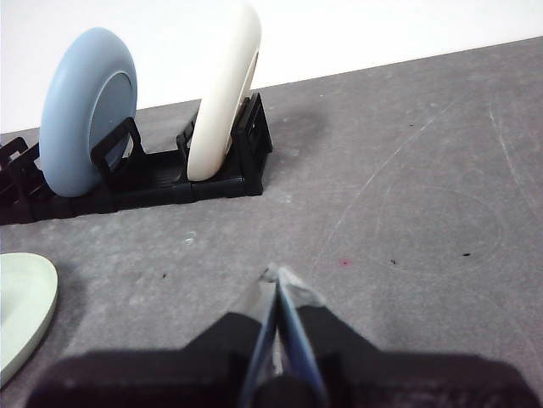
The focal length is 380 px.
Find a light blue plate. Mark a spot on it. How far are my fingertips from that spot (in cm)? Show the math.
Where the fingertips would meet: pixel (277, 276), depth ≈ 13.4 cm
Light blue plate: pixel (93, 89), depth ≈ 39.1 cm
Ahead = object depth - fingertip depth = 39.1 - 13.4 = 25.7 cm
Right of the fingertips ≈ -18.8 cm
Down from the fingertips ≈ -14.1 cm
Straight-line distance = sqrt(ahead^2 + right^2 + down^2) = sqrt(25.7^2 + (-18.8)^2 + (-14.1)^2) = 34.8 cm
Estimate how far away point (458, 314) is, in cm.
24.8
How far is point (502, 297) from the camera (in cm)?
25.1
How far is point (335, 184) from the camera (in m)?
0.41
